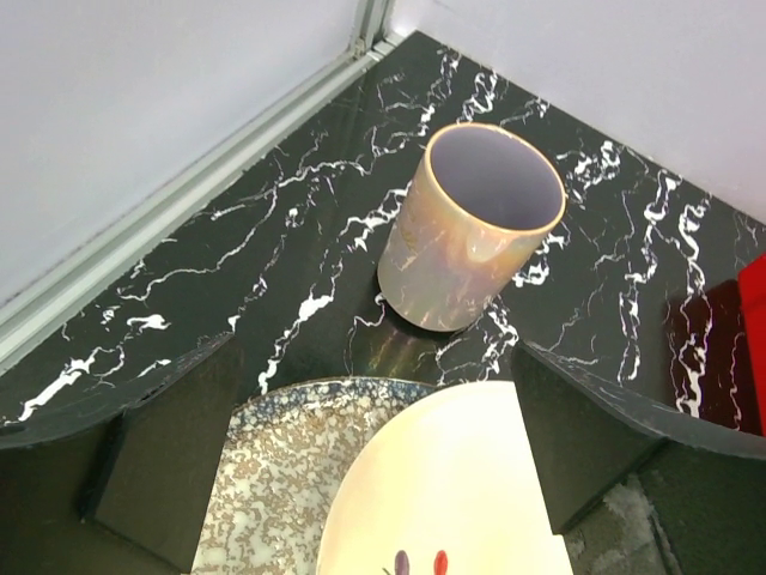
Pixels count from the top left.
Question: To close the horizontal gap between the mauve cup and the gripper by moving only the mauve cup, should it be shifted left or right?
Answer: Left.

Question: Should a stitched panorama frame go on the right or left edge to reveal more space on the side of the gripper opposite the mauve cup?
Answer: Left.

